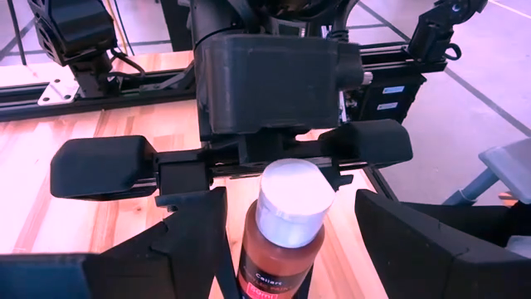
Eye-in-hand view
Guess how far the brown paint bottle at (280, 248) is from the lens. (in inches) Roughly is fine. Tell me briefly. 4 in, roughly.
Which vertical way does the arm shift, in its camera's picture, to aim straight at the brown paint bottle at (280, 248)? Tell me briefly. Down, in the image.
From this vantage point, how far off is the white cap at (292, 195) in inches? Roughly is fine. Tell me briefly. 4 in or so.
